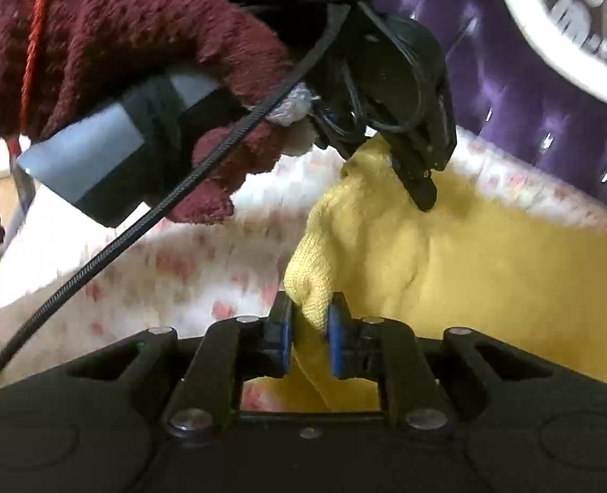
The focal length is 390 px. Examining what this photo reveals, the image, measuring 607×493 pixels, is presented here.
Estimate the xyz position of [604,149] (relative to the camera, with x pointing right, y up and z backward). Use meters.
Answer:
(0.343, 0.100, -0.345)

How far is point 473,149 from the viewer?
41.6 centimetres

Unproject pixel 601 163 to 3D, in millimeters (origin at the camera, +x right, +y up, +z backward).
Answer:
(340, 86, -351)

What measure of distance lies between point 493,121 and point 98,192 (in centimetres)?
48.3

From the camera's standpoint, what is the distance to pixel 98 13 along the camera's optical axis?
0.332 feet

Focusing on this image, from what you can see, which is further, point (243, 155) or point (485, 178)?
point (485, 178)

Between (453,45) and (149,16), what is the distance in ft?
1.571

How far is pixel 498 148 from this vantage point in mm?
457

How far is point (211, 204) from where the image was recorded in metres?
0.141

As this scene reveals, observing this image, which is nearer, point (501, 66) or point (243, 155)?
point (243, 155)

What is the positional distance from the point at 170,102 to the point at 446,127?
0.353 ft

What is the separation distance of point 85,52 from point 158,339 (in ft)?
0.307

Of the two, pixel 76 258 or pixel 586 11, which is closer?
pixel 76 258

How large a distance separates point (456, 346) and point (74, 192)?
0.384 feet

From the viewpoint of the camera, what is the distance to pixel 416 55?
0.120 m

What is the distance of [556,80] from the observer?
1.260ft

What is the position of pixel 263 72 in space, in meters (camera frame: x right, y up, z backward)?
(-0.013, 0.055, -0.118)

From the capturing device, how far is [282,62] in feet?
0.389

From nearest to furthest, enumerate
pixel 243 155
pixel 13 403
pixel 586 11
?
pixel 13 403
pixel 243 155
pixel 586 11

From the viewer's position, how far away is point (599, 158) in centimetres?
35.2

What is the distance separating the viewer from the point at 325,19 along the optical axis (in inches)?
4.76

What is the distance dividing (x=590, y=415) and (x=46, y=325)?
222mm

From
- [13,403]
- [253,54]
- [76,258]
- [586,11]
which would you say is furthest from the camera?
[586,11]
